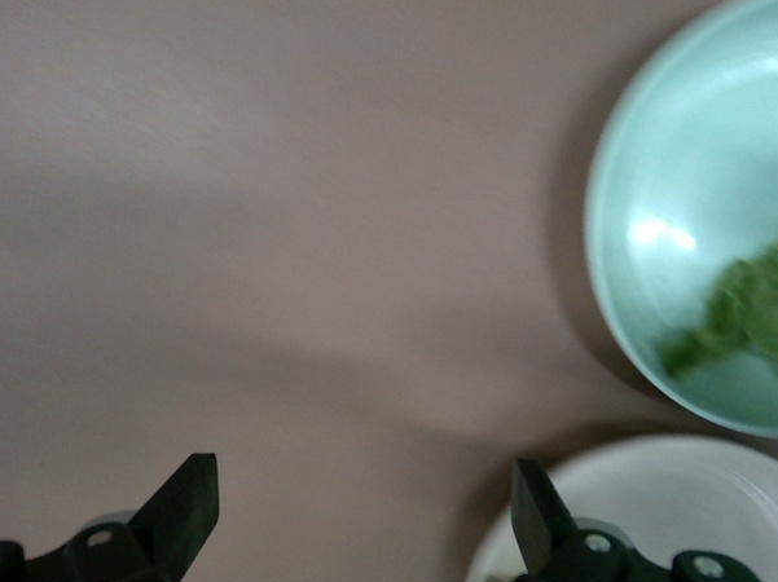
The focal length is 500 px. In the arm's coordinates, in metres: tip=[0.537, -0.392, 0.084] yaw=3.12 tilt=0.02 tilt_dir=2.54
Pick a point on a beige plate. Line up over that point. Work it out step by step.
Beige plate: at (678, 521)
Spot straight below the gripper: (373, 401)
Gap right in the picture: about 0.154 m
Gap up in the picture: about -0.066 m
Picture right, in the arm's axes = (cos(yaw), sin(yaw)) = (cos(3.12), sin(3.12)) = (-1.000, 0.022)
Picture up, in the arm's axes = (-sin(yaw), cos(yaw)) = (-0.022, -1.000)
Move = gap right * picture right + gap up * picture up = 0.154 * (-1.000, 0.022) + (-0.066) * (-0.022, -1.000) = (-0.153, 0.069) m
Target = tip + move = (0.537, -0.392) + (-0.153, 0.069) = (0.384, -0.323) m
Distance to move = sqrt((-0.153)^2 + 0.069^2) = 0.168 m
Lined up before the move (within 0.02 m)? 0.168 >= 0.02, so no
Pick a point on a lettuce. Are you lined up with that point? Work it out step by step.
Lettuce: at (756, 318)
Spot straight below the gripper: (373, 401)
Gap right in the picture: about 0.188 m
Gap up in the picture: about 0.038 m
Picture right, in the arm's axes = (cos(yaw), sin(yaw)) = (cos(3.12), sin(3.12)) = (-1.000, 0.022)
Picture up, in the arm's axes = (-sin(yaw), cos(yaw)) = (-0.022, -1.000)
Move = gap right * picture right + gap up * picture up = 0.188 * (-1.000, 0.022) + 0.038 * (-0.022, -1.000) = (-0.189, -0.034) m
Target = tip + move = (0.537, -0.392) + (-0.189, -0.034) = (0.348, -0.426) m
Distance to move = sqrt((-0.189)^2 + (-0.034)^2) = 0.192 m
Lined up (within 0.02 m)? 0.192 >= 0.02, so no
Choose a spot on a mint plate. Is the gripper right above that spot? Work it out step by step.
Mint plate: at (704, 158)
Spot straight below the gripper: (373, 401)
Gap right in the picture: about 0.162 m
Gap up in the picture: about 0.116 m
Picture right, in the arm's axes = (cos(yaw), sin(yaw)) = (cos(3.12), sin(3.12)) = (-1.000, 0.022)
Picture up, in the arm's axes = (-sin(yaw), cos(yaw)) = (-0.022, -1.000)
Move = gap right * picture right + gap up * picture up = 0.162 * (-1.000, 0.022) + 0.116 * (-0.022, -1.000) = (-0.165, -0.112) m
Target = tip + move = (0.537, -0.392) + (-0.165, -0.112) = (0.372, -0.504) m
Distance to move = sqrt((-0.165)^2 + (-0.112)^2) = 0.199 m
Lined up (within 0.02 m)? 0.199 >= 0.02, so no
